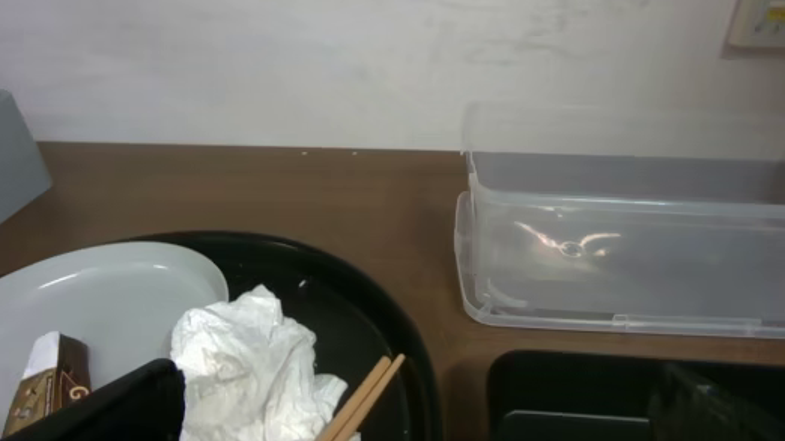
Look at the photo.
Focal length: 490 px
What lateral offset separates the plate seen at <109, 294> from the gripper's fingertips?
left: 9.0 inches
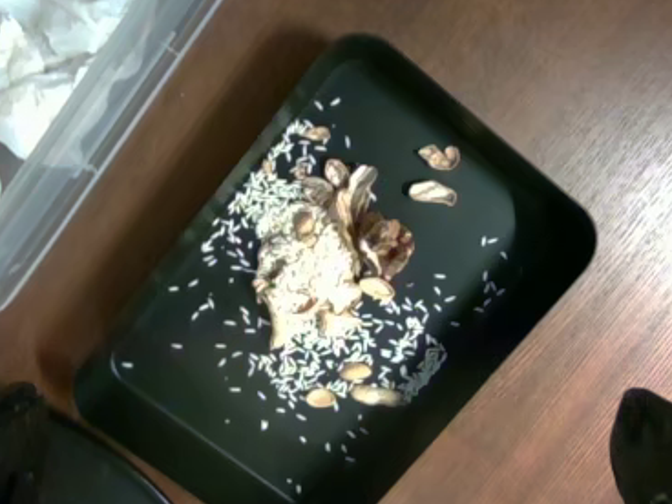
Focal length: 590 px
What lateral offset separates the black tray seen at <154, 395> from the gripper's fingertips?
left: 4.4 inches
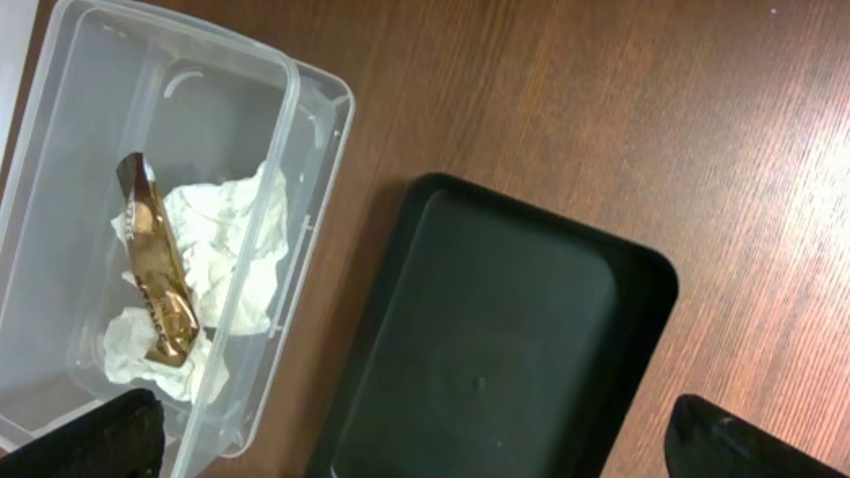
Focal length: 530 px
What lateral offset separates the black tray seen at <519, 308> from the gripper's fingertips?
right: 3.0 inches
